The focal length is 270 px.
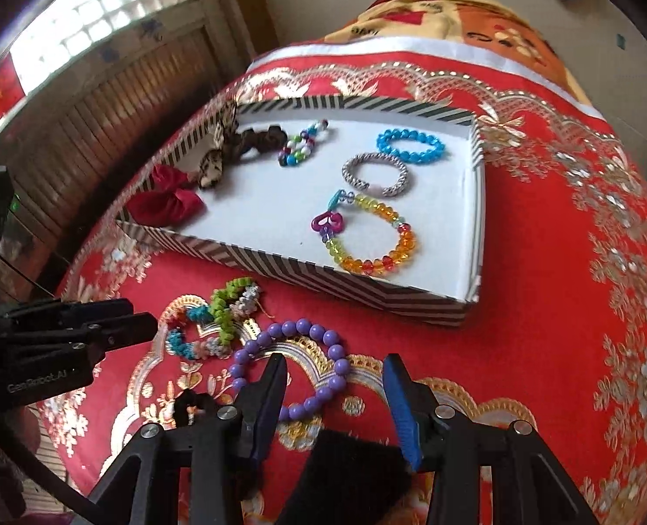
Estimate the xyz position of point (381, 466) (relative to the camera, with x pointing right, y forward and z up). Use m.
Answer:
(0.027, 0.094, -0.092)

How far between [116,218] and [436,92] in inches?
17.00

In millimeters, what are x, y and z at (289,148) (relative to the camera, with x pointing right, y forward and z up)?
(-35, 265, 121)

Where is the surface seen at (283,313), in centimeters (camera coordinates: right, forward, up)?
(-2.6, 16.9, -3.2)

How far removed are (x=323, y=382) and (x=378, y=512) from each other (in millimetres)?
79

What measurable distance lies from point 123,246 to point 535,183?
17.99 inches

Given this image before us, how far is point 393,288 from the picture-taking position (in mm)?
126

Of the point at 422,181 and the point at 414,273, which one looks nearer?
the point at 414,273

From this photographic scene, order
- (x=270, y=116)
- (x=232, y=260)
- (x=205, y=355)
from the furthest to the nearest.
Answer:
(x=270, y=116) > (x=232, y=260) > (x=205, y=355)

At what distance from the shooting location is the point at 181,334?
0.566 feet

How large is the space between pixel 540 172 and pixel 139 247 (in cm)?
44.1

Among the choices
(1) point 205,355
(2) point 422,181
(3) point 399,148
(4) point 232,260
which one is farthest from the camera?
(3) point 399,148

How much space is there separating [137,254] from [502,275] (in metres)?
0.335

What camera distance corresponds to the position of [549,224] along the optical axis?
17.1cm

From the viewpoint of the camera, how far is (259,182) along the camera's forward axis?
25.0 cm

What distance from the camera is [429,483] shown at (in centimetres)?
9.6

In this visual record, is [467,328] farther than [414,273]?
No

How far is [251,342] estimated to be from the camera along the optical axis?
154mm

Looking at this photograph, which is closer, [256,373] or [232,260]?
[256,373]

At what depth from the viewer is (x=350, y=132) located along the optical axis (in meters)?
0.275

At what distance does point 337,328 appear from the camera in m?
0.157

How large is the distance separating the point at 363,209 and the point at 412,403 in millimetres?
153

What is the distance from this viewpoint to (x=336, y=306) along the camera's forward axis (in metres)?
0.165
